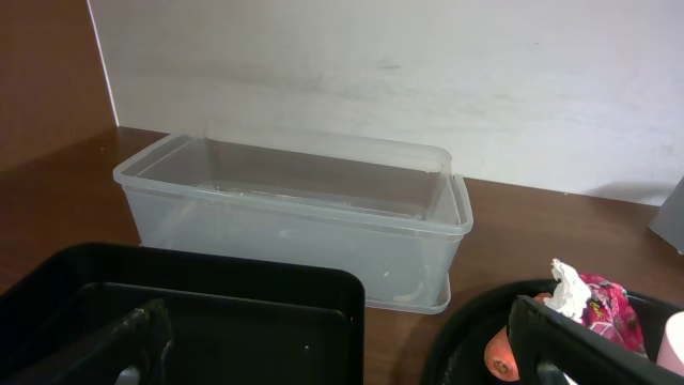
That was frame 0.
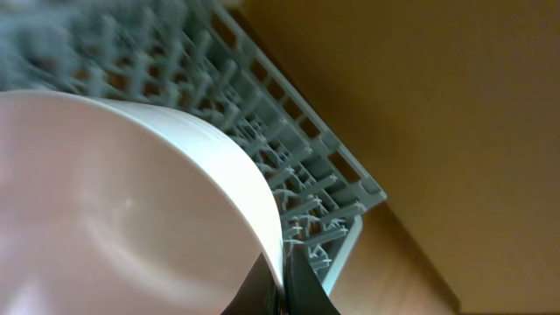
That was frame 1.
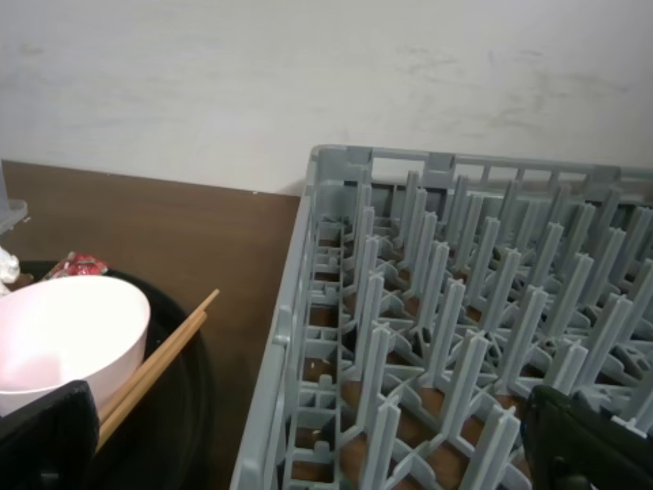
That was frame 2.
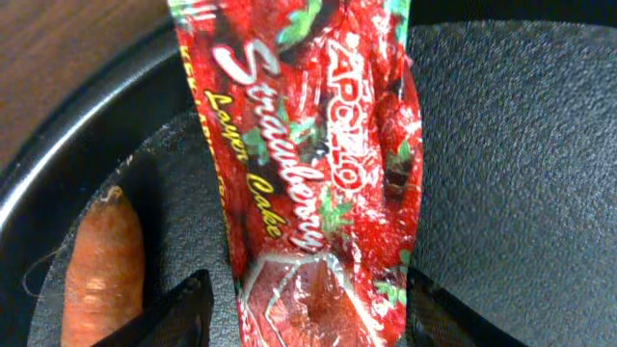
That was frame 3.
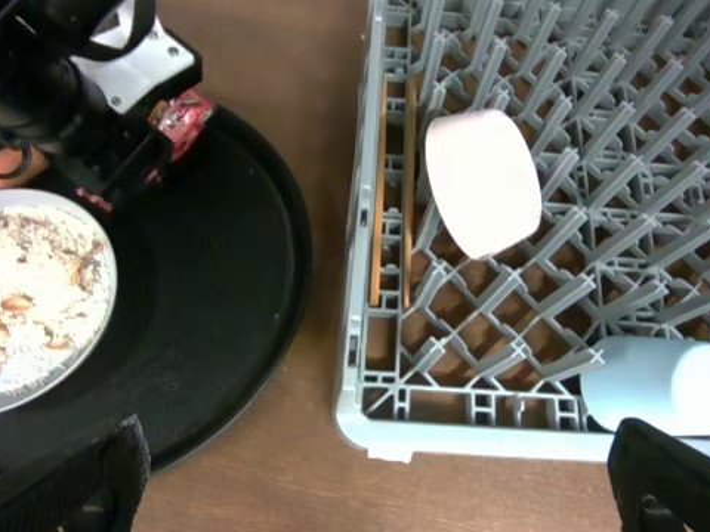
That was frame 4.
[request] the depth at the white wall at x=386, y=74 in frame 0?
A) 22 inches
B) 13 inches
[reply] A) 22 inches
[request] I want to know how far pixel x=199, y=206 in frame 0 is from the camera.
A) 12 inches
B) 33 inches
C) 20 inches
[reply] A) 12 inches
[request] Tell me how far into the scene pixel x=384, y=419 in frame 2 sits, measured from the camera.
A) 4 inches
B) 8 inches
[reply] B) 8 inches
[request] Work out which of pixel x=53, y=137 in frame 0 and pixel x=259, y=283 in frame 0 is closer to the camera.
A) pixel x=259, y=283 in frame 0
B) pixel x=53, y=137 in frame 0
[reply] A) pixel x=259, y=283 in frame 0
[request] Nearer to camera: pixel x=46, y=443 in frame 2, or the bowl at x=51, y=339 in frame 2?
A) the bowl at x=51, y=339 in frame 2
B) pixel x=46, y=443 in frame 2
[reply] B) pixel x=46, y=443 in frame 2
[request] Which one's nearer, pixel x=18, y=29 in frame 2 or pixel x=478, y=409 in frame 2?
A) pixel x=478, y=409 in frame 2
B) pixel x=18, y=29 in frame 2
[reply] A) pixel x=478, y=409 in frame 2
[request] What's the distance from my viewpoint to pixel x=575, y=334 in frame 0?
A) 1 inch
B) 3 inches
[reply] B) 3 inches
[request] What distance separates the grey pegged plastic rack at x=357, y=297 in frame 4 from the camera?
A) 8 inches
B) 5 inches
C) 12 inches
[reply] C) 12 inches
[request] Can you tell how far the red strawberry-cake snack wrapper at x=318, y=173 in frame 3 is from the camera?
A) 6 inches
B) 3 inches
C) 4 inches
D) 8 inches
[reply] B) 3 inches
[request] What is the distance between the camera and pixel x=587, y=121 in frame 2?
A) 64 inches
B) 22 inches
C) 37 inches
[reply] B) 22 inches
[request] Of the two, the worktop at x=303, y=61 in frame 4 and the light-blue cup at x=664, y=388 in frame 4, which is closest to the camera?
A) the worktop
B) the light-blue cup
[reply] B) the light-blue cup
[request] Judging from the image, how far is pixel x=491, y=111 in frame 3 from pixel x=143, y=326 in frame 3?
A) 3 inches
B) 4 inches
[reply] B) 4 inches
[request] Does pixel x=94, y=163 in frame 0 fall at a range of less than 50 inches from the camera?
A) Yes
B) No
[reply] A) Yes
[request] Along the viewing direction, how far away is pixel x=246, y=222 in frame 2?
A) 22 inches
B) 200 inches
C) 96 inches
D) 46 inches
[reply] A) 22 inches
